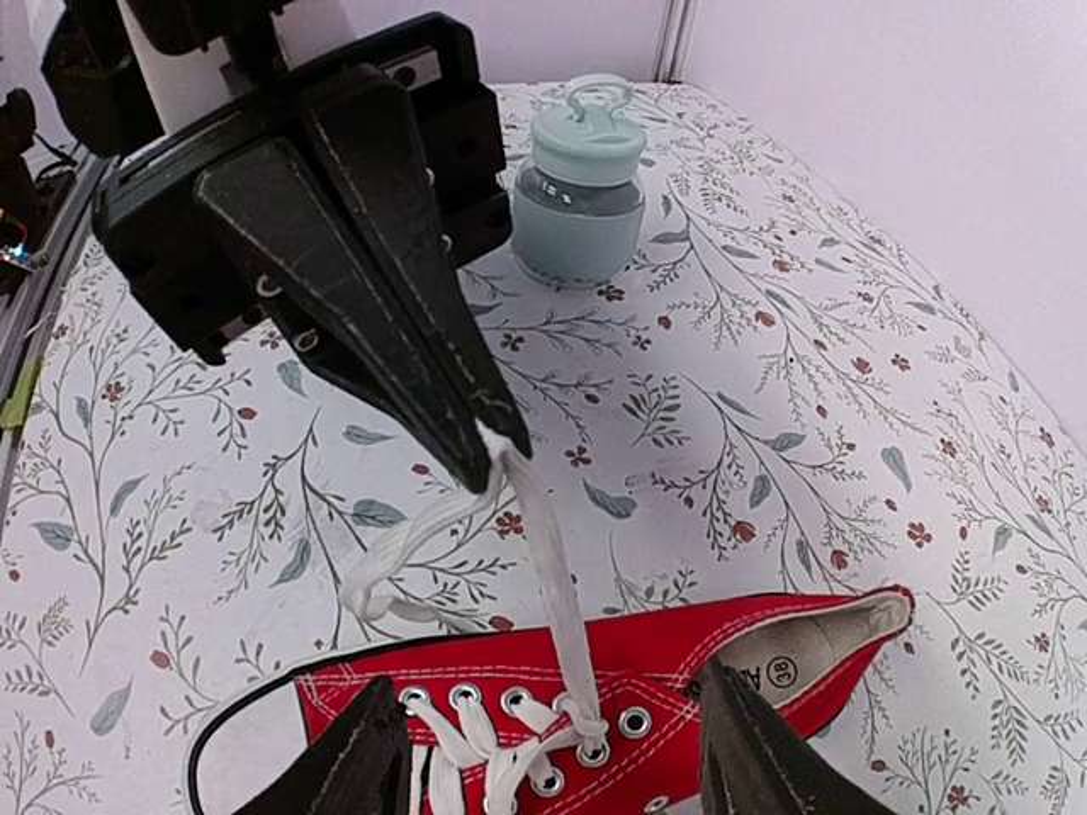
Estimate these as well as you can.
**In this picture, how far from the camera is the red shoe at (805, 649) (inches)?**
7.9 inches

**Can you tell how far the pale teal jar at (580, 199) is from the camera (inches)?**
12.3 inches

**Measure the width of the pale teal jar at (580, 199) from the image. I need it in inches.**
2.8 inches

